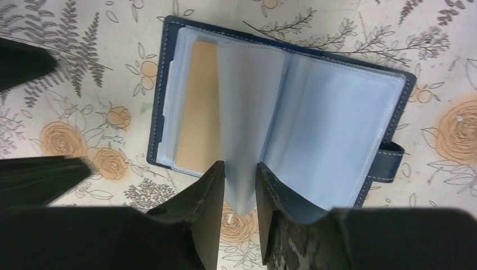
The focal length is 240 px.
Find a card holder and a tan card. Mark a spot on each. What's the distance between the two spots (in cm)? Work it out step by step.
Card holder: at (332, 112), depth ≈ 14.6 cm
Tan card: at (197, 107), depth ≈ 16.1 cm
Gap in the image plane ≈ 8.4 cm
Depth gap = 16.1 − 14.6 = 1.5 cm
Distance = √(gap in the image plane² + depth gap²) = √(8.4² + 1.5²) = 8.5 cm
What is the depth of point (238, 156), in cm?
14.3
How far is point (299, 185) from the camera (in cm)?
16.3
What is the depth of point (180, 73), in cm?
15.7
